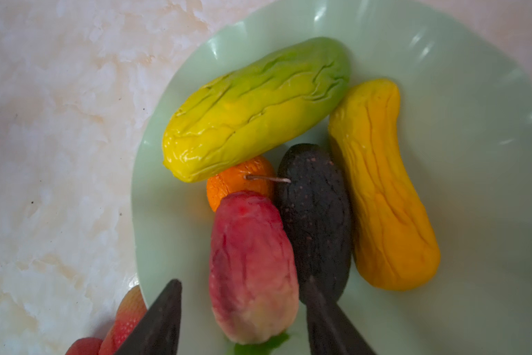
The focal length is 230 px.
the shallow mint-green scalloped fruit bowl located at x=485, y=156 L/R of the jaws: right
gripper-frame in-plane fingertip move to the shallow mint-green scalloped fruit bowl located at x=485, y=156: 14 cm to the right; 3 cm up
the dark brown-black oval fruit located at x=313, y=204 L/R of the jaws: right
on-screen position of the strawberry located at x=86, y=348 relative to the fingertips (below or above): below
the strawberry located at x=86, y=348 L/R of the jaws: left
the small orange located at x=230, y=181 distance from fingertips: 7 cm
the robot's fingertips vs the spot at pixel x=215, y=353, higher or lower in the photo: higher
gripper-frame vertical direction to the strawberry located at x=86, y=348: down
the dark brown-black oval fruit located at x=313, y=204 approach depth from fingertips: 4 cm
